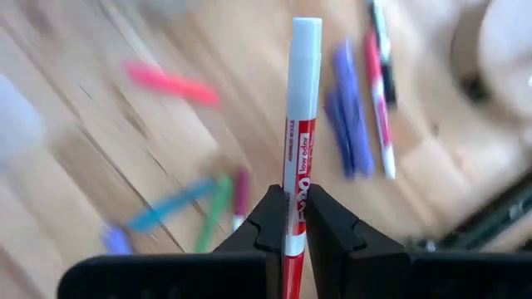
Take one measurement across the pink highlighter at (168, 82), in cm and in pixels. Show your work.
Actual size ~ 9.6 cm
Endpoints: (123, 67), (219, 100)
Apparent size = sqrt((219 - 123)**2 + (100 - 67)**2) = 102 px
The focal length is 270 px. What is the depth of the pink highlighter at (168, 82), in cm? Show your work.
Depth = focal length * actual size / apparent size = 270 * 9.6 / 102 = 25.4 cm
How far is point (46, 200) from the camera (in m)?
0.26
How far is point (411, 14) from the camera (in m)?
0.27
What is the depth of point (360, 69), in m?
0.26
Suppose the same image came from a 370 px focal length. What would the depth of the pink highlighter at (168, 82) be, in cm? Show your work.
Depth = focal length * actual size / apparent size = 370 * 9.6 / 102 = 34.8 cm
